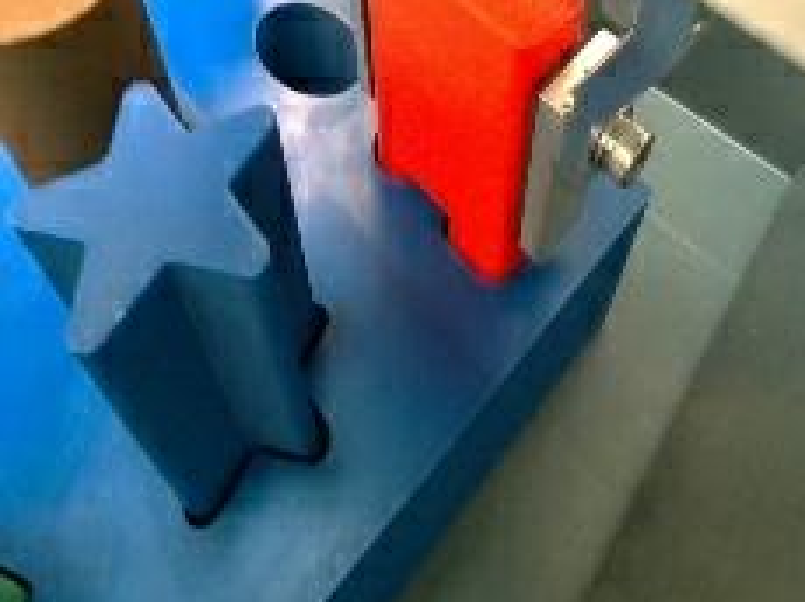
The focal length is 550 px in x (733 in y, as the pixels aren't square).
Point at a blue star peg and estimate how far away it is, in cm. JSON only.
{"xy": [180, 260], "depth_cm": 8.6}
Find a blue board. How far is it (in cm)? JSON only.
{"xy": [425, 372], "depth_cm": 13.0}
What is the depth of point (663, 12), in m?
0.092
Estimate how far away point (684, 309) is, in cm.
20.1
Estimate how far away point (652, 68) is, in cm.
9.8
